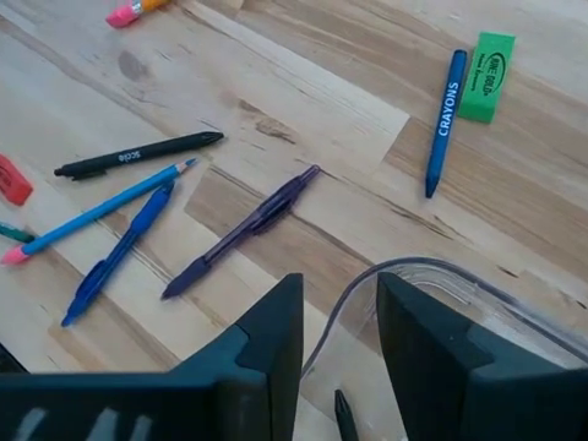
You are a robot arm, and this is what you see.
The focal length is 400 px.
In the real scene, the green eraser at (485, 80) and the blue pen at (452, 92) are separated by 0.019 meters, point to point.
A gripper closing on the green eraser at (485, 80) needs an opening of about 0.020 meters.
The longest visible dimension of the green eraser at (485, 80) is 0.050 meters.
